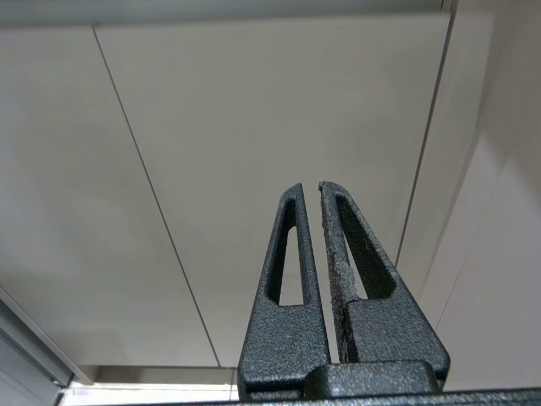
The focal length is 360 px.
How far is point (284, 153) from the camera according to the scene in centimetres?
47.6

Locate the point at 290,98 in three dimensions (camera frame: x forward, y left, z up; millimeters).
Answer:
(424, -24, 121)

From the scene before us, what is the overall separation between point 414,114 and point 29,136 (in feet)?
1.608

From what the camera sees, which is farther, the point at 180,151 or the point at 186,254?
the point at 186,254

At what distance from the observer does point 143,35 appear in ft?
1.275

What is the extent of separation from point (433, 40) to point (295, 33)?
0.142 m

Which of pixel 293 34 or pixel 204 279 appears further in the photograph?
pixel 204 279

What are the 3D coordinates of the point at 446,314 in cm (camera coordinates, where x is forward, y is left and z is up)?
(50.4, -25.1, -15.9)

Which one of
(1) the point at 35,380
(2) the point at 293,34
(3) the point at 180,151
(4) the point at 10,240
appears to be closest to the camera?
(2) the point at 293,34

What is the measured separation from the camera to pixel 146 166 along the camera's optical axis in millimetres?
509

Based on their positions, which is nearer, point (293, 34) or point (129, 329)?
point (293, 34)

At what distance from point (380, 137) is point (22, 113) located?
0.448 m

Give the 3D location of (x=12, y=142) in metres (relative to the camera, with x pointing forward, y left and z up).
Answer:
(0.496, 0.340, 0.079)

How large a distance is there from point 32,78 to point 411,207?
1.651ft

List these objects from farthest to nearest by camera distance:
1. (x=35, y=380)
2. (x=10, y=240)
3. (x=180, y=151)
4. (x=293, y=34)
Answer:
(x=35, y=380) > (x=10, y=240) > (x=180, y=151) > (x=293, y=34)

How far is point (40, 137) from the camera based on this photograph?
488 millimetres

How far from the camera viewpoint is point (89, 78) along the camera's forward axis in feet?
1.407

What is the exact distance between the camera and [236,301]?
64.7cm

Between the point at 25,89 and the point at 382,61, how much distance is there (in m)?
0.417

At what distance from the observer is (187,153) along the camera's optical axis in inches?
19.26

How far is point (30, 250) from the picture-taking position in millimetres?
606

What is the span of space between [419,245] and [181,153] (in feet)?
1.193

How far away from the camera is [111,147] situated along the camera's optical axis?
492 millimetres
